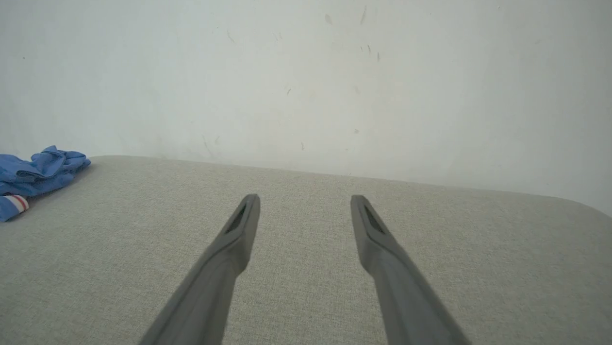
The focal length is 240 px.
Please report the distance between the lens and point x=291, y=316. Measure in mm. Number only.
210
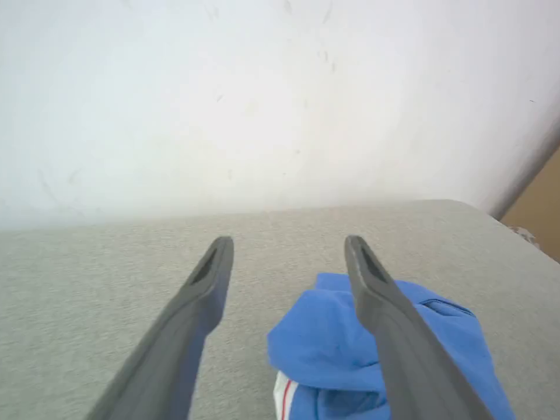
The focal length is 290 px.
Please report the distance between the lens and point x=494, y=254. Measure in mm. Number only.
436
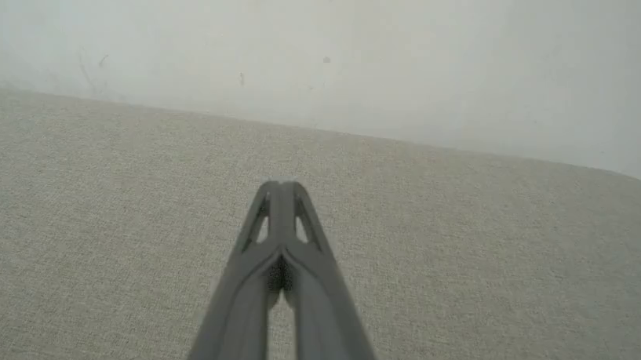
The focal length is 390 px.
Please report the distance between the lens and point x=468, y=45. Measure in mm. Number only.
519
